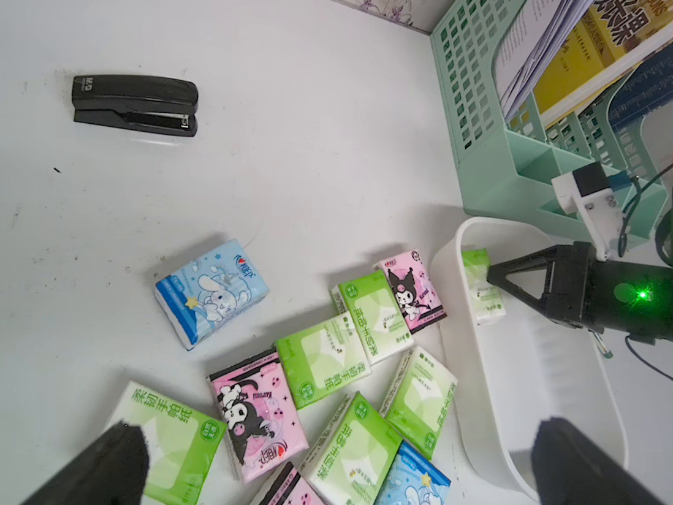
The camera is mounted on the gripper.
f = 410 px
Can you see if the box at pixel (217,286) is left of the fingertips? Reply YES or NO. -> YES
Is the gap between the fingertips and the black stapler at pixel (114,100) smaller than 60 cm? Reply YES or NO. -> YES
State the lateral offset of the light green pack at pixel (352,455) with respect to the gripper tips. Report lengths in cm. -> right 0.8 cm
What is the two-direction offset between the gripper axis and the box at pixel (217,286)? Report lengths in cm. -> left 10.1 cm / down 11.7 cm
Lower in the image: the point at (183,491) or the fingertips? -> the point at (183,491)
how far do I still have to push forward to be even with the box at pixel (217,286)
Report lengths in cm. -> about 20.9 cm
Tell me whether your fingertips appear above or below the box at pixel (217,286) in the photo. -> below
